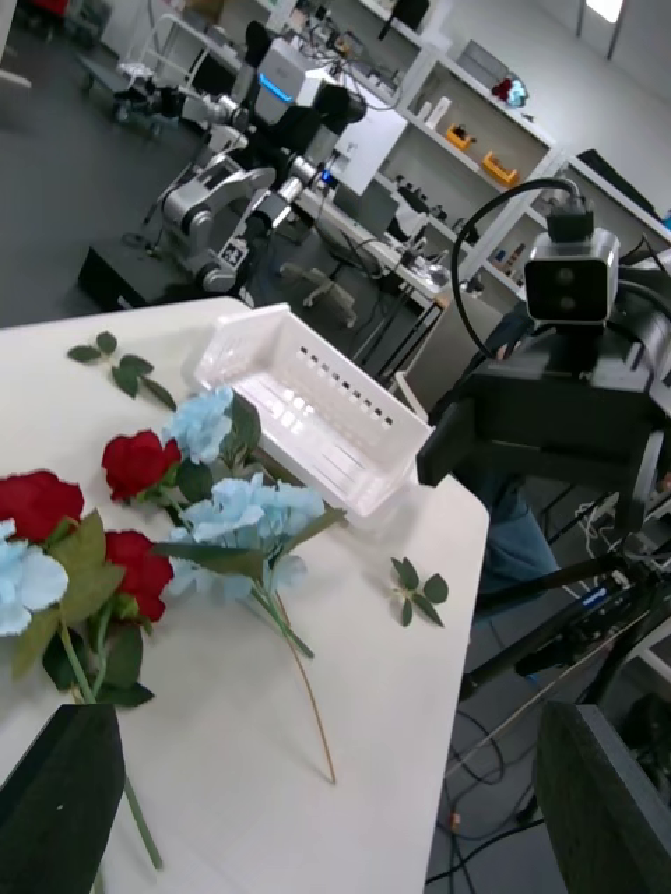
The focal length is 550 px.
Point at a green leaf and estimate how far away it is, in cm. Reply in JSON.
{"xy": [436, 591], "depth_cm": 80.1}
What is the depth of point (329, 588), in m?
0.682
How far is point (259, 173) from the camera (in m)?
2.086
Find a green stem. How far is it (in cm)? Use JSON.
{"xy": [66, 640], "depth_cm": 41.1}
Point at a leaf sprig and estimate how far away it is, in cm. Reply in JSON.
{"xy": [129, 373], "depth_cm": 75.0}
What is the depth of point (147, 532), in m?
0.578
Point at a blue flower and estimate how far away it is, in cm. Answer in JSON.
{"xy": [199, 429], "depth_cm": 63.2}
